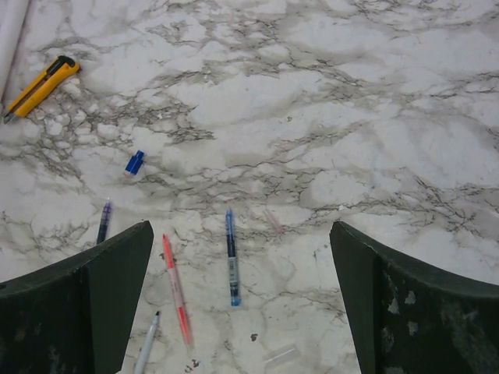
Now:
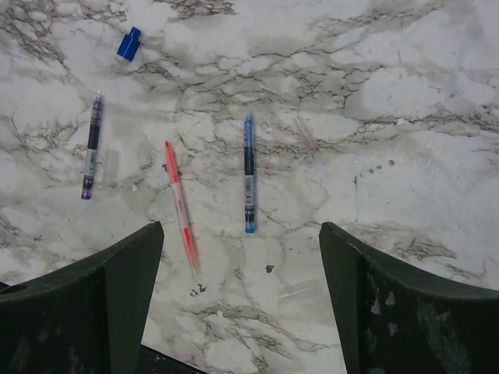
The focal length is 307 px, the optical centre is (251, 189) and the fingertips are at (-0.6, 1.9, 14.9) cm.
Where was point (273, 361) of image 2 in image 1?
out of view
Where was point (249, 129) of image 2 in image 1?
[230, 221]
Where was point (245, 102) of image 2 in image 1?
[225, 200]
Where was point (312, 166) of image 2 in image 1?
[280, 246]
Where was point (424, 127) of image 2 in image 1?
[358, 210]
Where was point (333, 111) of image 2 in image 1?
[291, 203]
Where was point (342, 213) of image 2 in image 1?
[308, 282]
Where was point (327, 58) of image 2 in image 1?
[283, 166]
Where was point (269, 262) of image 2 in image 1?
[253, 331]
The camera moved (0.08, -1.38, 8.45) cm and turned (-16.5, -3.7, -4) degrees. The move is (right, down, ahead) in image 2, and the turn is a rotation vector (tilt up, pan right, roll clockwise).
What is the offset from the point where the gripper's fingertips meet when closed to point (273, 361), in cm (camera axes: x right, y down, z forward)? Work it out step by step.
In image 1: out of view, so can't triangulate
Depth ≈ 31.8 cm
Right of the camera ≈ 2.2 cm
Down from the camera ≈ 18.0 cm
Offset = (right, down, depth) - fingertips = (2.2, 18.0, 31.8) - (-0.6, 1.9, 14.9) = (2.8, 16.1, 16.9) cm
Between the fingers? no
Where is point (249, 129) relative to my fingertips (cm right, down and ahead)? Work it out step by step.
In image 1: (230, 221)
Lens distortion: small
With the camera's turn undone = (230, 221) rotated by (16.5, 3.7, 4) degrees = (251, 131)
Parallax in x = 251 - 249 = 2 px, too small to triangulate
Depth ≈ 29.7 cm
Right of the camera = (x - centre x) × depth / focal length = (249 - 251) × 29.7 / 307 = -0.2 cm
Down from the camera = (y - centre y) × depth / focal length = (129 - 189) × 29.7 / 307 = -5.8 cm
Offset = (right, down, depth) - fingertips = (-0.2, -5.8, 29.7) - (-0.6, 1.9, 14.9) = (0.4, -7.7, 14.8) cm
Between the fingers? no
